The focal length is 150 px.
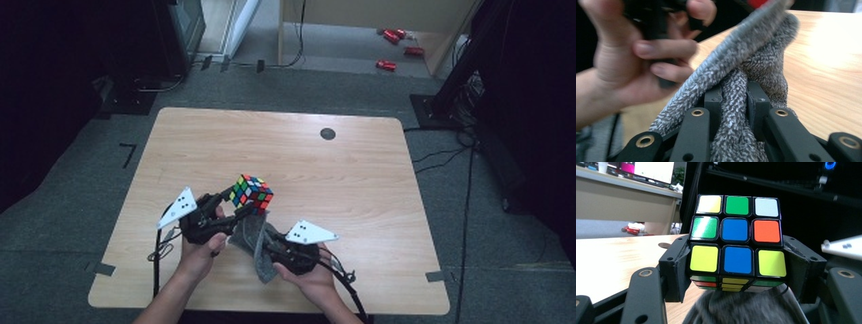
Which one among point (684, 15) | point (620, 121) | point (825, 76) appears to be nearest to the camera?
point (684, 15)

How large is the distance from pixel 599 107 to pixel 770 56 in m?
0.196

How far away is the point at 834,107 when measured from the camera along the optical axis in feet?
0.616

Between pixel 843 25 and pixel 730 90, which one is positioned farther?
pixel 843 25

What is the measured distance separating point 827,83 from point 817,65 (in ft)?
0.164

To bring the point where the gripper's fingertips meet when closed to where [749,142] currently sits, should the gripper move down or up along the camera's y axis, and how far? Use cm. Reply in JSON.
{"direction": "down", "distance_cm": 2.5}

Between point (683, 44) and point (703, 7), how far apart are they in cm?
4.2

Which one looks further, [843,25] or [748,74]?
[843,25]

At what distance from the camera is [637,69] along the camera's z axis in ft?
0.516

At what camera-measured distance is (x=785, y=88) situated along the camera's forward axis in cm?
13.9

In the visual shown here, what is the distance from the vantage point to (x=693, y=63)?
1.224ft

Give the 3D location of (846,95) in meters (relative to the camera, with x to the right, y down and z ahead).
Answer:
(0.173, 0.020, 0.198)

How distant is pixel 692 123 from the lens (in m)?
0.065

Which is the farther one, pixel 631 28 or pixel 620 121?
pixel 620 121

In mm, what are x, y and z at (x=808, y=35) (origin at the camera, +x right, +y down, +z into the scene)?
(217, -110, 351)

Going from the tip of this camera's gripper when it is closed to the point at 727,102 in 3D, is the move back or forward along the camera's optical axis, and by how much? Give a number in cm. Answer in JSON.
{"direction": "back", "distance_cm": 2.8}

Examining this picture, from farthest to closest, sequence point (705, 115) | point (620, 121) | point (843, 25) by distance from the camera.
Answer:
point (843, 25) > point (620, 121) > point (705, 115)

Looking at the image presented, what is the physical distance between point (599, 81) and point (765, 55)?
0.169m

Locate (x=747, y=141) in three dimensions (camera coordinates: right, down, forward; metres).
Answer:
(0.015, 0.031, 0.075)

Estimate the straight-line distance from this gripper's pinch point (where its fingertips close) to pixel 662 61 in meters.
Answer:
0.085

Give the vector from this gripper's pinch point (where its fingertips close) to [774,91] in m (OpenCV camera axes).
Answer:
(0.040, 0.003, 0.016)

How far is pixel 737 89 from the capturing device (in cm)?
8.7

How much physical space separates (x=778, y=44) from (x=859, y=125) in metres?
0.148

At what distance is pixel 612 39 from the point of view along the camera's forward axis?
0.410ft

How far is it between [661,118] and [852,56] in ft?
1.060

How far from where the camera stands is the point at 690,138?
0.185ft

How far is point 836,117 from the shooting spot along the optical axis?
0.176 metres
